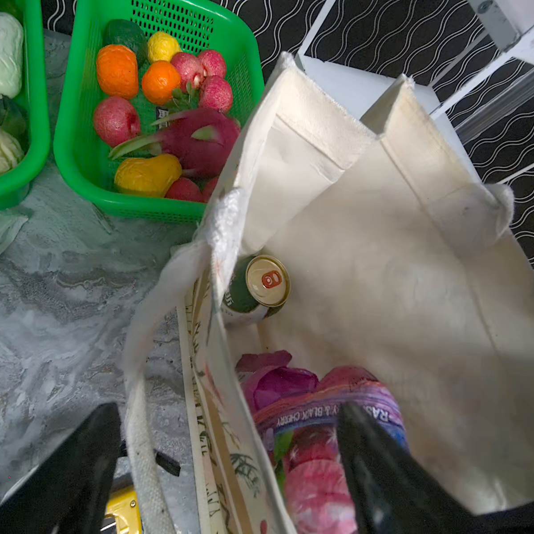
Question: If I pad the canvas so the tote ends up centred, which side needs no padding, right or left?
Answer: left

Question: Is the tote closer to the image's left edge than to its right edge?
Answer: no

